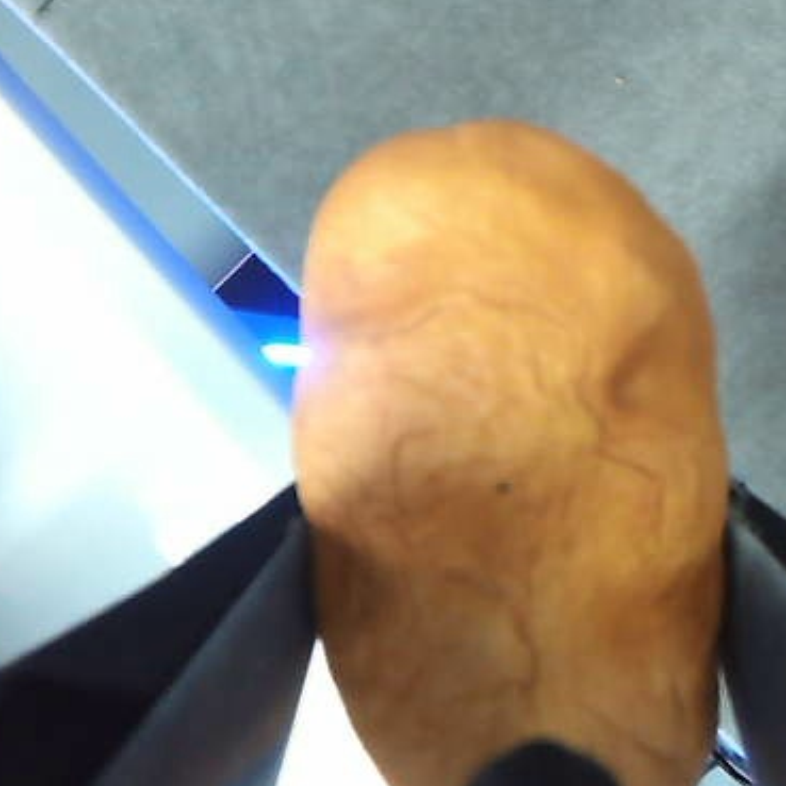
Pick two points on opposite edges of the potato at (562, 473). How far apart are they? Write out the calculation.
Real size ≈ 4.9 cm
Endpoints: (297, 473), (727, 473)
Size in pixels = 727 − 297 = 430 px
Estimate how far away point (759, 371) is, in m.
0.26
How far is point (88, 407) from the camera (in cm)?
29.3
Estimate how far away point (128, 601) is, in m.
0.09
